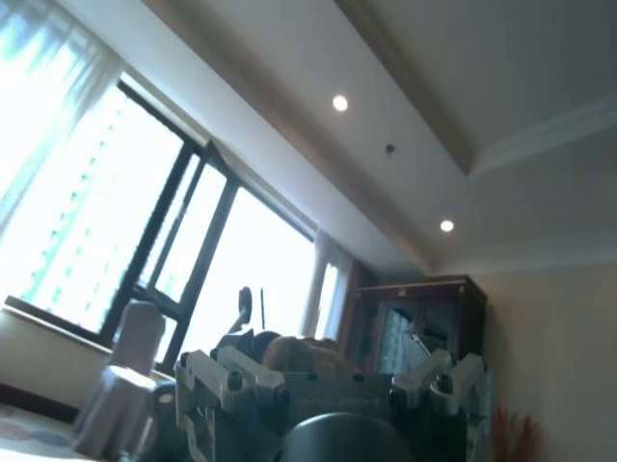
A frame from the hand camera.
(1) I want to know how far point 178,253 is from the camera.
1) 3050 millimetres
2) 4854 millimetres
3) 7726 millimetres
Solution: 1) 3050 millimetres
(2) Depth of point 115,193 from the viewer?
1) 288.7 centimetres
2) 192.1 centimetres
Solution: 1) 288.7 centimetres
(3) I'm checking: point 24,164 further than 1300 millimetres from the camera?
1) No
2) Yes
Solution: 2) Yes
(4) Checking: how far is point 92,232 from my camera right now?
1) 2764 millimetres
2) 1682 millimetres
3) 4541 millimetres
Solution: 1) 2764 millimetres
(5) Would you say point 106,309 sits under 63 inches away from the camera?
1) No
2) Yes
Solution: 1) No
